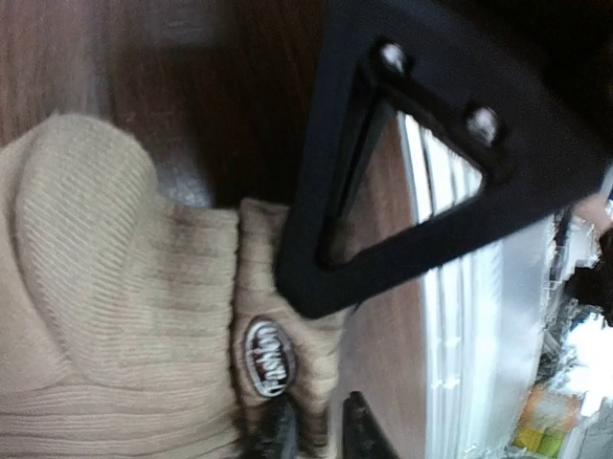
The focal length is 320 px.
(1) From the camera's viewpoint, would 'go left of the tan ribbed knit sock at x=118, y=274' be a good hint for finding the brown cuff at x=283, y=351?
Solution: no
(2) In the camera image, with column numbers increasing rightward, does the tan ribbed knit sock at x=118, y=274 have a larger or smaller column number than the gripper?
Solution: smaller
